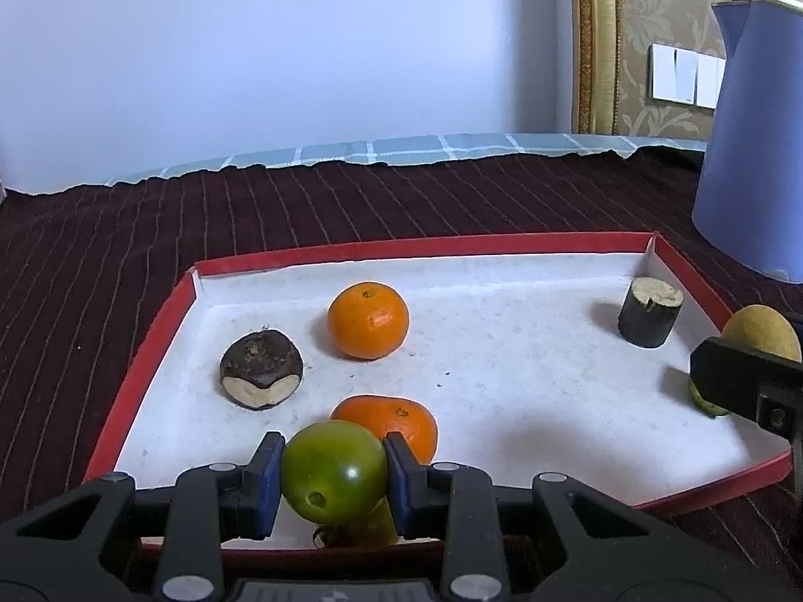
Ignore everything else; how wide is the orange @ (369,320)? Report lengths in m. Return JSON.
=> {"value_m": 0.04}
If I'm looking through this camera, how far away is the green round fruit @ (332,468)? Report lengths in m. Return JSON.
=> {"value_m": 0.12}
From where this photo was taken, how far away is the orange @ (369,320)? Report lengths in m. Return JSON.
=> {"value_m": 0.25}
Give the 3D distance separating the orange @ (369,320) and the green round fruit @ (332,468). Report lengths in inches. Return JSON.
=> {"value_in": 5}
